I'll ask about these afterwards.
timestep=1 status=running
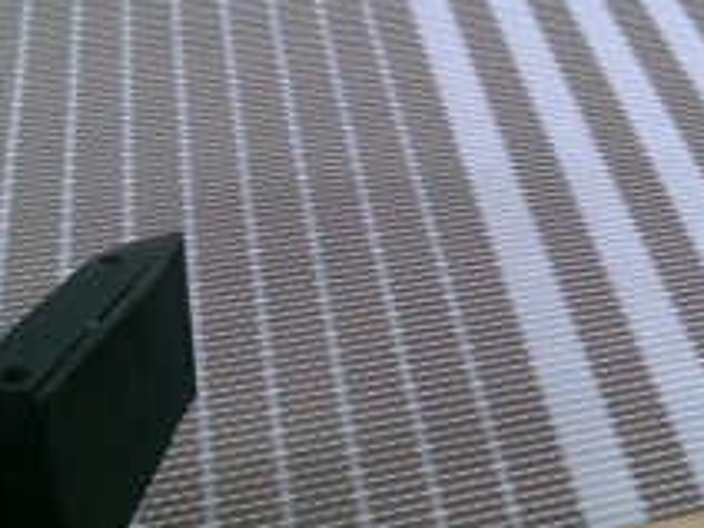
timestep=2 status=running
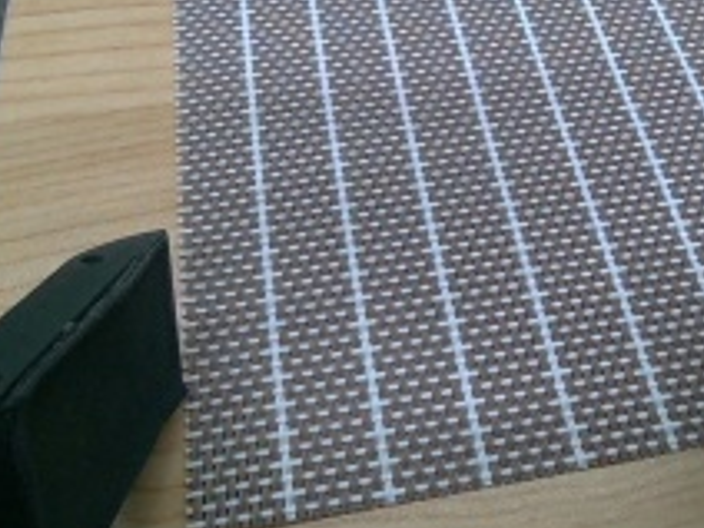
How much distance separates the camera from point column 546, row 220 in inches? 4.4
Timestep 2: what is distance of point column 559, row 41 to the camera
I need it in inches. 5.0
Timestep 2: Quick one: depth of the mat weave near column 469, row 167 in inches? 4.6
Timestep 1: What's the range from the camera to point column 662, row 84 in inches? 7.1
